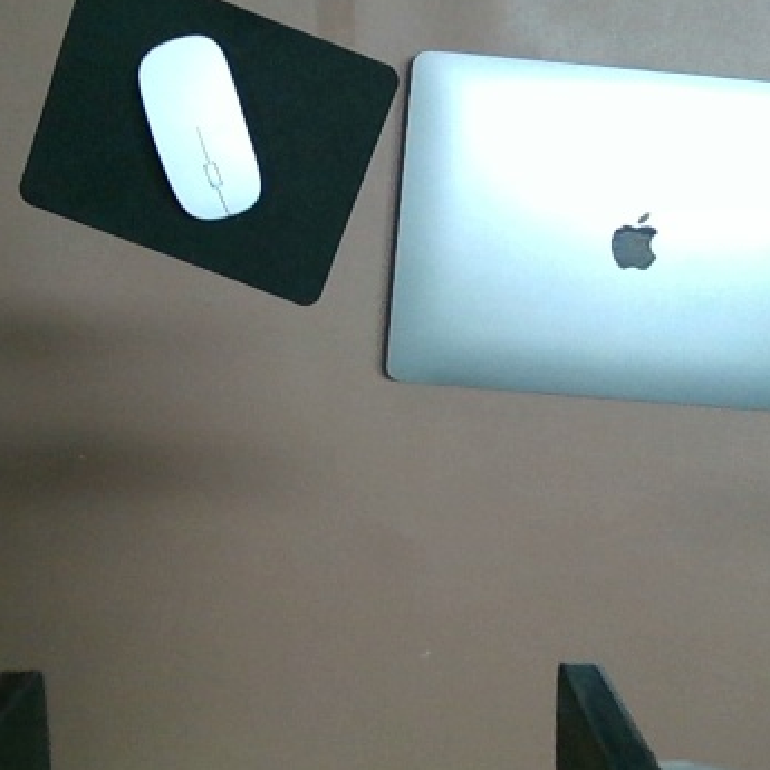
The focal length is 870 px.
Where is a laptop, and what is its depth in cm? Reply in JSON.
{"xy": [619, 233], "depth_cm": 55.4}
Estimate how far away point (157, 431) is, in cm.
58.8
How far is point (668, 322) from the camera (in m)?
0.566
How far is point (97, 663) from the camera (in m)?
0.622
